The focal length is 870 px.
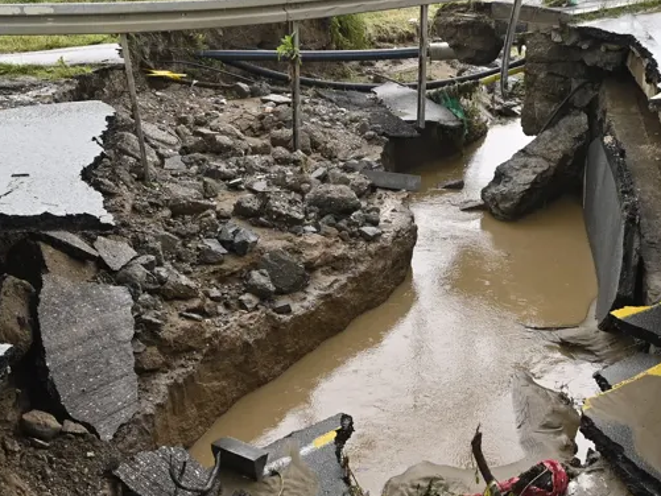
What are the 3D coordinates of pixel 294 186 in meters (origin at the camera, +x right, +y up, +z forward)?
(-0.32, 0.58, 8.19)

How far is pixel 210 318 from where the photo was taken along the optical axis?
6286 millimetres

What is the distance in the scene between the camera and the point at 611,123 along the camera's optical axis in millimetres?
9360

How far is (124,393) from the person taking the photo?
17.0 feet

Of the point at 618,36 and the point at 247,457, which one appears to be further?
the point at 618,36

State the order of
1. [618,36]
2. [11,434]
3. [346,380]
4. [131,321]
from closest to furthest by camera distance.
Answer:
[11,434] < [131,321] < [346,380] < [618,36]

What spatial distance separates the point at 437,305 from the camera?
320 inches

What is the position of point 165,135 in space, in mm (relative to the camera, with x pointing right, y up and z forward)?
(-1533, 1064, 8367)

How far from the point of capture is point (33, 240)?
5.46 m

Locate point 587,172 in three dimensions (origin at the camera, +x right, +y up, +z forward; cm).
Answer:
(313, 93, 1032)

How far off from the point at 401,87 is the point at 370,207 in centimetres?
449

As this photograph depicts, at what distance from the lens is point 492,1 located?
1297 centimetres

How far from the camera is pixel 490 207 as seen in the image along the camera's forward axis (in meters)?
10.6

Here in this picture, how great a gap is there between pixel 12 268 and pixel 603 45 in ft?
24.5

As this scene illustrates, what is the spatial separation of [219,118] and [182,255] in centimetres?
306

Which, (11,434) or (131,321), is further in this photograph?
(131,321)

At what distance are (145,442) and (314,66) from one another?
8.42 m

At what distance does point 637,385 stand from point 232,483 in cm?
248

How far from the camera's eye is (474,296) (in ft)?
27.5

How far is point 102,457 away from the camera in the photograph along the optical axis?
15.9ft

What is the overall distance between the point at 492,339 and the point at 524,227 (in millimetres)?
2985

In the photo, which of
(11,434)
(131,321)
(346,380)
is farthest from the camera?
(346,380)

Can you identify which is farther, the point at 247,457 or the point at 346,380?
the point at 346,380
